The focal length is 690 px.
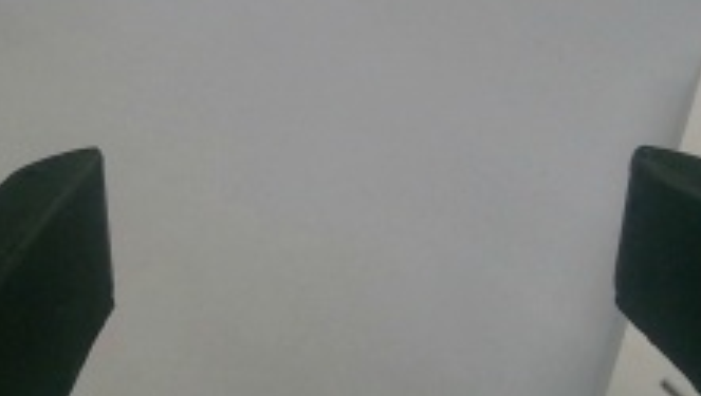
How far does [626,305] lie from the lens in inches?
3.98

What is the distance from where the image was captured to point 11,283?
0.220ft

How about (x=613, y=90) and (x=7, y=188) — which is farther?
(x=613, y=90)

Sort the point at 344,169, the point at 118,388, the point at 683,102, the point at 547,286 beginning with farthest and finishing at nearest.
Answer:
the point at 683,102 → the point at 344,169 → the point at 547,286 → the point at 118,388

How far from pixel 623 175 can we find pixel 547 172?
0.088 ft

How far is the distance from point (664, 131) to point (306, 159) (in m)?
0.140

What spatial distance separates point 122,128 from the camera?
28.8 cm

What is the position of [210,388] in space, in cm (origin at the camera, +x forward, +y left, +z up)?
(20.6, 4.2, -5.6)

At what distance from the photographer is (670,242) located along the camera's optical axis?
0.091m

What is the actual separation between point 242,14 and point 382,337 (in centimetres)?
19.9

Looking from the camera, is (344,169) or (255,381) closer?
(255,381)

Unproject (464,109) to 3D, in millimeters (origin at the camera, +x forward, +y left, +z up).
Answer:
(290, -47, 37)

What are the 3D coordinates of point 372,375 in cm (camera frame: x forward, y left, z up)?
(20.9, -0.6, -5.2)

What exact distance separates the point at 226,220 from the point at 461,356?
95 millimetres

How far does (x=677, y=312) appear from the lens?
91mm

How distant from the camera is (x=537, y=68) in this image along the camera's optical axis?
1.011 feet

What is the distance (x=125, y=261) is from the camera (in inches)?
9.44

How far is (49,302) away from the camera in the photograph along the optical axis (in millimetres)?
76

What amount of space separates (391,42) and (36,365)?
10.78 inches

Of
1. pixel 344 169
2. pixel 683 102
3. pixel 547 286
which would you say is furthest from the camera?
pixel 683 102

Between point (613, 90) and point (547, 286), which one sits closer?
point (547, 286)

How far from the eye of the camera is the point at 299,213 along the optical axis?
0.831 ft

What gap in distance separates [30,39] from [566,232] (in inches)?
10.75
